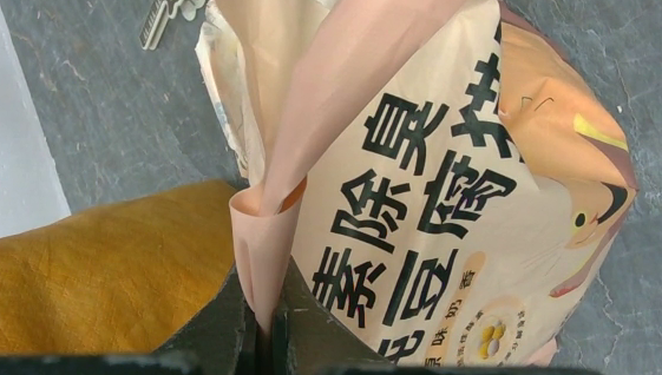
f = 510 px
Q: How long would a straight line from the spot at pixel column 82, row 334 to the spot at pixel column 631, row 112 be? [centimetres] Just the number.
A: 27.4
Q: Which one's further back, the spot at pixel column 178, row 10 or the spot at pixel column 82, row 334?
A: spot at pixel column 178, row 10
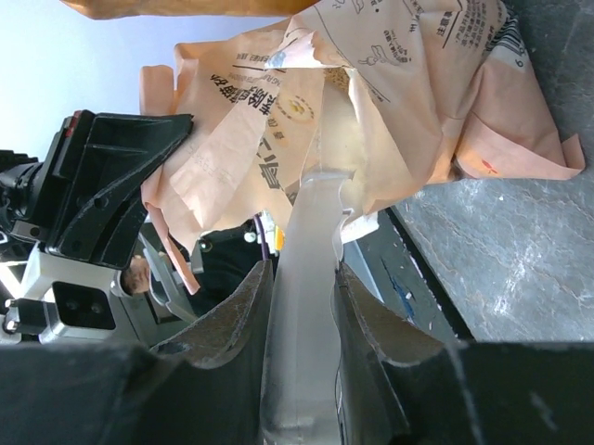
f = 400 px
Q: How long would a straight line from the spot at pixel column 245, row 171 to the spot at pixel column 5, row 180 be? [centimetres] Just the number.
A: 24.0
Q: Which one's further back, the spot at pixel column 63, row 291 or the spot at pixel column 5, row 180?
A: spot at pixel column 5, row 180
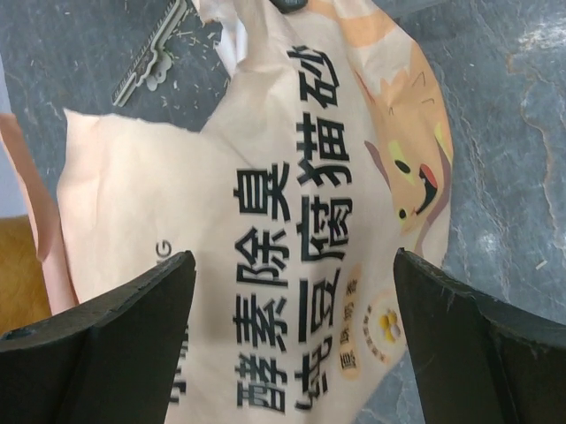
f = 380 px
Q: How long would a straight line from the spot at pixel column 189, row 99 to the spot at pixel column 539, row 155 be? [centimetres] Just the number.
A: 32.1
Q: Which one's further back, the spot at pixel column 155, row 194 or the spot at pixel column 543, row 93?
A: spot at pixel column 543, row 93
